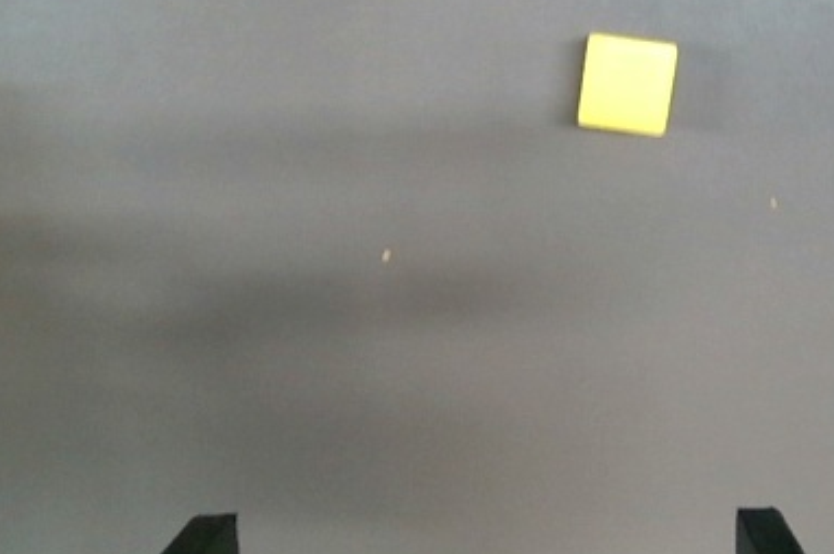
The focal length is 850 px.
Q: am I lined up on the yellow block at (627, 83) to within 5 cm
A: nope
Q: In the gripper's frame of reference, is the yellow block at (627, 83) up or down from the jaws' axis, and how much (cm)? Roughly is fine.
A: up by 10 cm
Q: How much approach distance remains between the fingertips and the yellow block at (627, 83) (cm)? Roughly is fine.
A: around 32 cm
